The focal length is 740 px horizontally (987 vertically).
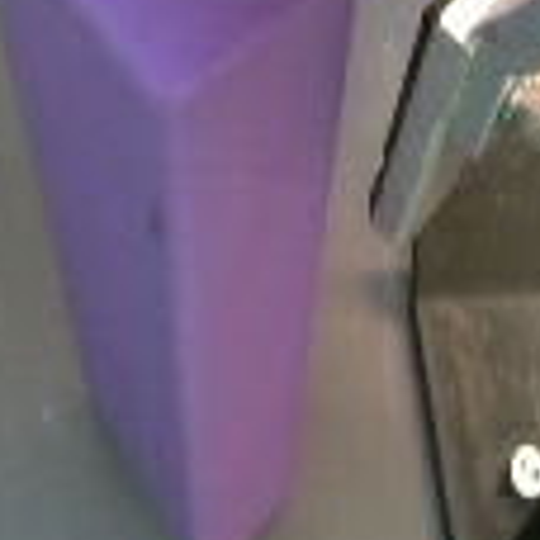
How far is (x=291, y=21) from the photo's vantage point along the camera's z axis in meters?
0.095

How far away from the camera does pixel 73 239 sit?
15.6 cm

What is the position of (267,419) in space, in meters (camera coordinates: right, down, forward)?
(-0.001, 0.025, 0.174)

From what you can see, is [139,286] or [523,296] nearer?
[139,286]

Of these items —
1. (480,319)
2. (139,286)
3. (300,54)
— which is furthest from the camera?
(480,319)

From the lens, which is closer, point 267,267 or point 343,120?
point 267,267

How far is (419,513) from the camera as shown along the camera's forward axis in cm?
22.5

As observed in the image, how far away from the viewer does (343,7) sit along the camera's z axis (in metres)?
0.103

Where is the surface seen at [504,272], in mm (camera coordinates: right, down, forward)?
(73, 0, 246)

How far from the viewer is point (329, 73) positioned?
0.110 meters

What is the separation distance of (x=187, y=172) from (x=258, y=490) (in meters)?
0.116

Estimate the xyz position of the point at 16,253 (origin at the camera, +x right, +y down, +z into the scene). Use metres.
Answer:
(-0.089, -0.004, 0.253)

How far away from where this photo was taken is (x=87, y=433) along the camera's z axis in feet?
0.749

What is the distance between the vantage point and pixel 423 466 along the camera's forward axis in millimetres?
230

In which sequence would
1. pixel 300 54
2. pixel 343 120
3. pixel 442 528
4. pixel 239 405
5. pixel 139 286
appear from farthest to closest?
pixel 343 120 > pixel 442 528 > pixel 239 405 > pixel 139 286 > pixel 300 54

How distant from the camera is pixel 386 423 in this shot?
0.235 metres

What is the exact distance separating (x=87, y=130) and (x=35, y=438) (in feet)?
0.433

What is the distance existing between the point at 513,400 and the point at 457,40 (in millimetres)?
141

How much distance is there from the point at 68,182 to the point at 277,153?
47 millimetres

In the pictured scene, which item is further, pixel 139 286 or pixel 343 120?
pixel 343 120

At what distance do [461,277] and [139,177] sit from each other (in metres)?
0.162

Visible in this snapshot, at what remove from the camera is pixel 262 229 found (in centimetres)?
12.1
